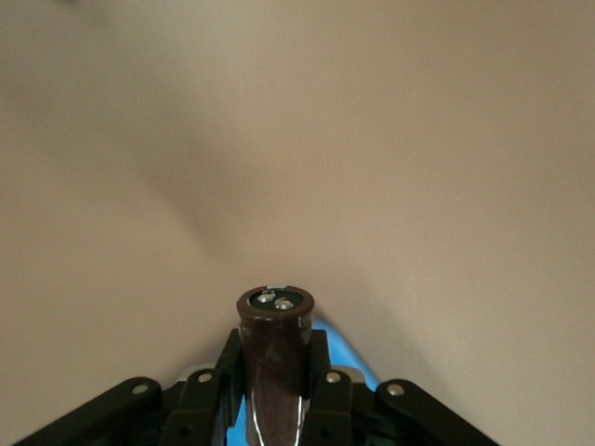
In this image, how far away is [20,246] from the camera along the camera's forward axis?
0.278 metres

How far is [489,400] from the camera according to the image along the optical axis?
0.320 meters

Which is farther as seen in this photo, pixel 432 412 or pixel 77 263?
pixel 77 263

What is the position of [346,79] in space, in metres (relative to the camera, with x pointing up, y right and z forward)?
(0.110, 0.034, 0.269)

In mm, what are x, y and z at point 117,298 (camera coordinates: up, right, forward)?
(-58, -147, 289)

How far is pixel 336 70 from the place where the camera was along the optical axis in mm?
267

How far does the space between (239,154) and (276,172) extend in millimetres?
31

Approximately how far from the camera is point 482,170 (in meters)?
0.285

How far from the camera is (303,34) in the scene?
0.262 metres

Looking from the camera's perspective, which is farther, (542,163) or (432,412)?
(542,163)

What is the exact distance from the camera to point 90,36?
25.6 centimetres

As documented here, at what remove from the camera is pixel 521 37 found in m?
0.269

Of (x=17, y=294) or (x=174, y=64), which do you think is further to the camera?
(x=17, y=294)

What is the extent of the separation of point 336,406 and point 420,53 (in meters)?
0.259

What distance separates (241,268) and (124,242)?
9.3 centimetres

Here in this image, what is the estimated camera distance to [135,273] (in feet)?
0.938

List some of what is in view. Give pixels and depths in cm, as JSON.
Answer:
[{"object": "capacitor", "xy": [276, 357], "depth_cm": 13.3}]

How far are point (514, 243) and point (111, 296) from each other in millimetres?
333
